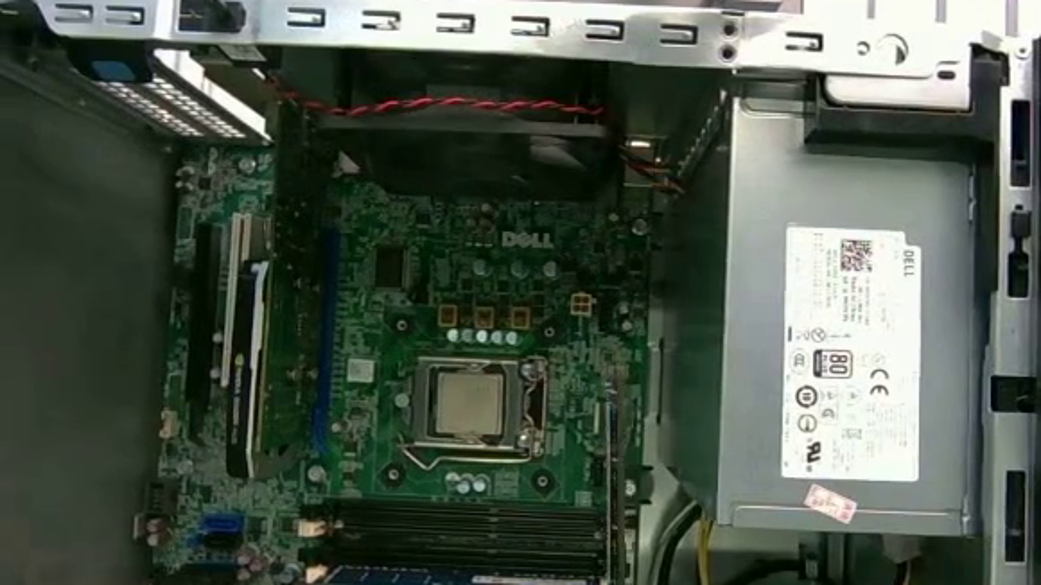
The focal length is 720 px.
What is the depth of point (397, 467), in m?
0.355
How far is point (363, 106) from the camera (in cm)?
21.8
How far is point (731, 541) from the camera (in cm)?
36.5
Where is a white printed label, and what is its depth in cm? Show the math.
Location: (851, 383)
Edge pixels: (849, 478), (855, 231)
Size in the image = √((855 - 849)² + (478 - 231)²) = 247 px
Real size ≈ 7.7 cm
Depth = focal length · real size / size in the image = 720 · 7.7 / 247 = 22.4 cm
